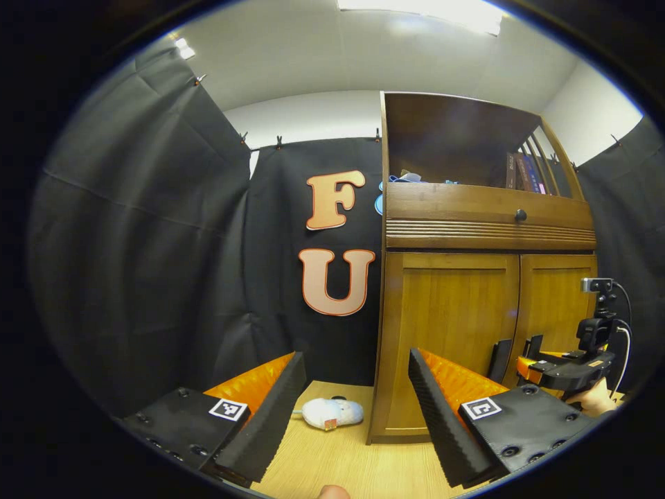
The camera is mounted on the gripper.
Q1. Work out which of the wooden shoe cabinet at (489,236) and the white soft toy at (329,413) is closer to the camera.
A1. the wooden shoe cabinet

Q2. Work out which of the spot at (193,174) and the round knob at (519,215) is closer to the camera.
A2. the round knob at (519,215)

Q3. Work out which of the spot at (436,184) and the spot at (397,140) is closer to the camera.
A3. the spot at (436,184)

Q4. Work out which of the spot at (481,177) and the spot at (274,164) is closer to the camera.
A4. the spot at (481,177)

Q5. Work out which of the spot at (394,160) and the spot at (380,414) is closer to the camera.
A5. the spot at (380,414)

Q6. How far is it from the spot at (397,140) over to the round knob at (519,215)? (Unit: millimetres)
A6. about 693 mm

